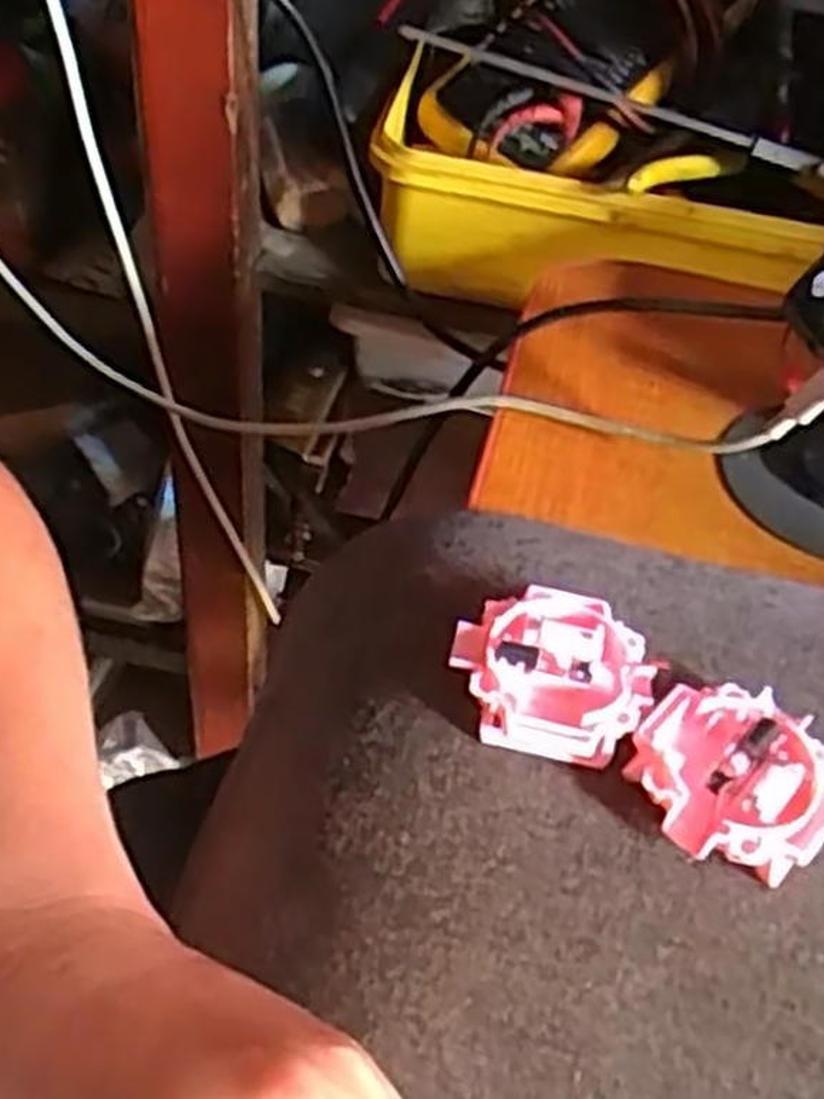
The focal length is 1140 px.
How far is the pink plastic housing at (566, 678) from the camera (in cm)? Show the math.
Edge pixels: (449, 666), (659, 666)
Actual size ≈ 5.9 cm
Size in the image = 659 − 449 = 210 px
Depth = focal length × actual size / size in the image = 1140 × 5.9 / 210 = 32.0 cm
